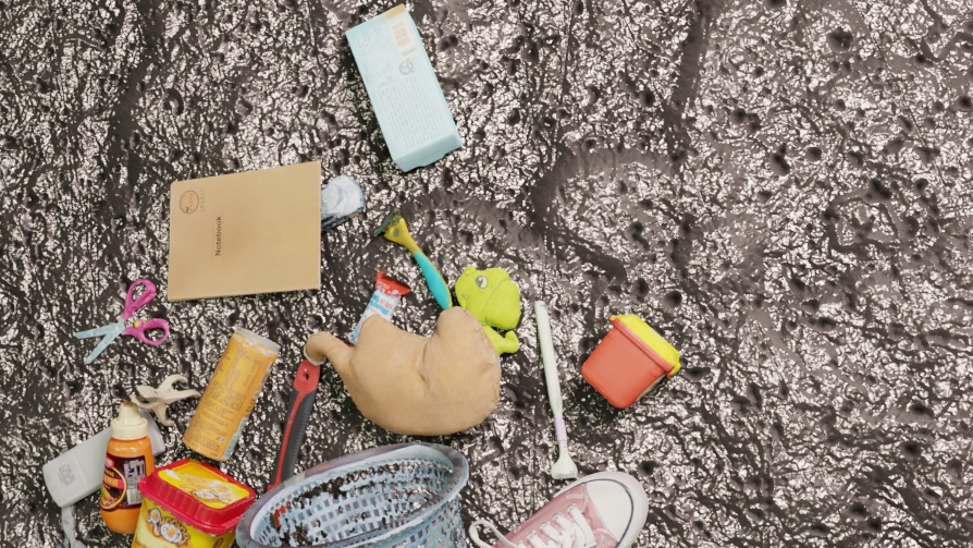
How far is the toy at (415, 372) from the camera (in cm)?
106.5
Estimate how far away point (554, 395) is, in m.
1.04
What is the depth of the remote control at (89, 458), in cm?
118.4
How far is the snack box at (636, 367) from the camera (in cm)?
100.4
